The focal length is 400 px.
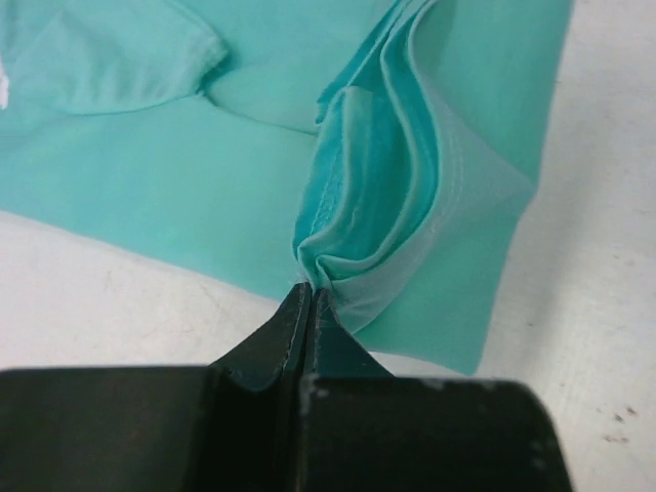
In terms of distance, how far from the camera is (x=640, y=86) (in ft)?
0.726

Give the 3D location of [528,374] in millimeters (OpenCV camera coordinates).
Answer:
(115, 70, 227)

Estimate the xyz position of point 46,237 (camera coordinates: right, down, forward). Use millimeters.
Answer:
(-229, -11, 326)

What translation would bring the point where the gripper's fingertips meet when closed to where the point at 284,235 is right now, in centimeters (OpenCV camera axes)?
(-2.3, -2.7, 12.2)

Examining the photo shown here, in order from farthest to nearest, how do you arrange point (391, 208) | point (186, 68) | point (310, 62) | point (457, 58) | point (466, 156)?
point (186, 68)
point (310, 62)
point (457, 58)
point (466, 156)
point (391, 208)

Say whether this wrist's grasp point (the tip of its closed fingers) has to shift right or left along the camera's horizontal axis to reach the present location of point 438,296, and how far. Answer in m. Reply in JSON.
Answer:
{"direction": "right", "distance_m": 0.069}

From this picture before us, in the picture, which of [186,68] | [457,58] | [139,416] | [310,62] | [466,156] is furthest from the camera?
[186,68]

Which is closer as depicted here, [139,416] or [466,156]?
[139,416]

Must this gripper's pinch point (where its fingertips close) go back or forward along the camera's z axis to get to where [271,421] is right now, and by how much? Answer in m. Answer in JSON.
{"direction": "back", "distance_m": 0.099}

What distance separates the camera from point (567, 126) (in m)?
0.230

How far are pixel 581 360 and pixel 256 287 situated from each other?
199 mm

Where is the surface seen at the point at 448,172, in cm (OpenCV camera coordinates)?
(6.3, -4.0, 20.7)

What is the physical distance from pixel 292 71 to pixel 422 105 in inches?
4.11

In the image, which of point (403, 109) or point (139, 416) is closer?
point (139, 416)

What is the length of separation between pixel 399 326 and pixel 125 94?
27.3 centimetres

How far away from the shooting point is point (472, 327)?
0.758 feet

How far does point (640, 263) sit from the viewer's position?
0.216 m

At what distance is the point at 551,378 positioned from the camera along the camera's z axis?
0.224 meters

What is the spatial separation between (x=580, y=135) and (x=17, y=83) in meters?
0.436

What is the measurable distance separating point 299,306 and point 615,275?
19.5cm

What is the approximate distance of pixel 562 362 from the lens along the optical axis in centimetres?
22.3

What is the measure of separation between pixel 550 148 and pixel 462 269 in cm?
8.7

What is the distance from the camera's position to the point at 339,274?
0.161 metres

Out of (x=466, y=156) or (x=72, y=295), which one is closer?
(x=466, y=156)

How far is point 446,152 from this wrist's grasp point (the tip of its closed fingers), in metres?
0.114

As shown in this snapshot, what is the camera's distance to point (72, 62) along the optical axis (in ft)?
1.087

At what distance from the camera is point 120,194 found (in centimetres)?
30.9
